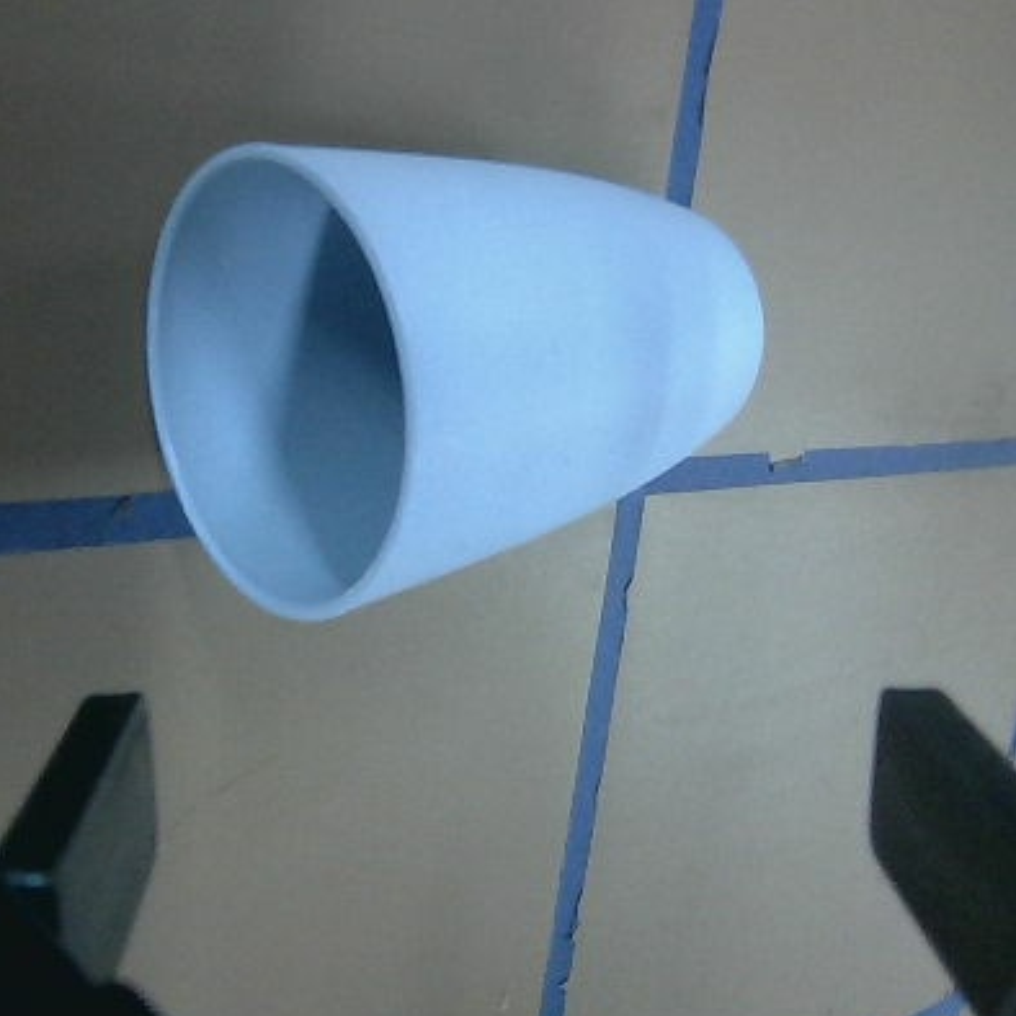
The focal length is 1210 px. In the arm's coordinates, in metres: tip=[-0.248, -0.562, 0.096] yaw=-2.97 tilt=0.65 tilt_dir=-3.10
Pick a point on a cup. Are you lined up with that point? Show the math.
Cup: at (421, 359)
Spot straight below the gripper: (307, 592)
Error right in the image ≈ 0.008 m
Error up in the image ≈ 0.043 m
Image right, in the arm's axes = (cos(yaw), sin(yaw)) = (cos(-2.97), sin(-2.97)) = (-0.985, -0.171)
Image up, in the arm's axes = (-sin(yaw), cos(yaw)) = (0.171, -0.985)
Move = error right × image right + error up × image up = 0.008 × (-0.985, -0.171) + 0.043 × (0.171, -0.985) = (-0.001, -0.044) m
New position = tip + move = (-0.248, -0.562) + (-0.001, -0.044) = (-0.249, -0.606) m
Distance to move = √((-0.001)² + (-0.044)²) = 0.044 m
Lined up (within 0.02 m)? 0.044 ≥ 0.02, so no
